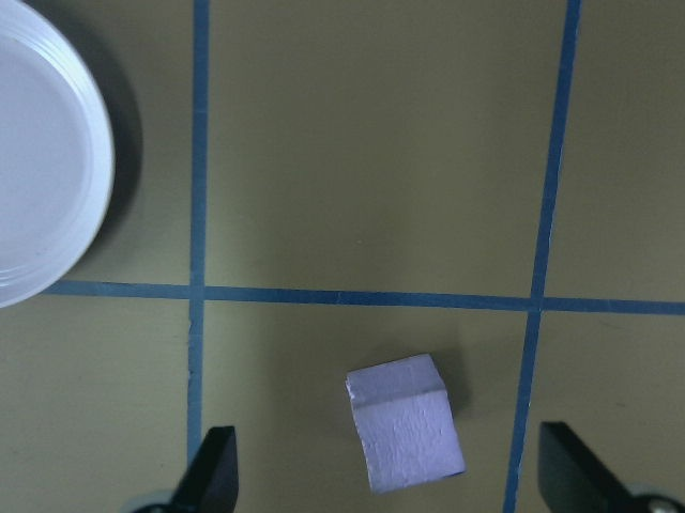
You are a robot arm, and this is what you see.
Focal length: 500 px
I want to know how far the point at (628, 328) is from the camera. (in cm) Tell me briefly. 35.6 cm or so.
How far from the camera would you say the point at (87, 453) is (cm)? Tell me briefly. The depth is 35.0 cm.
how far away is the point at (322, 271) from the camera in this shot
(in cm) Tell me briefly. Its depth is about 33.6 cm.
Please give distance of the point at (135, 480) from the point at (628, 328). (in cm) Tell me briefly. approx 37.2 cm
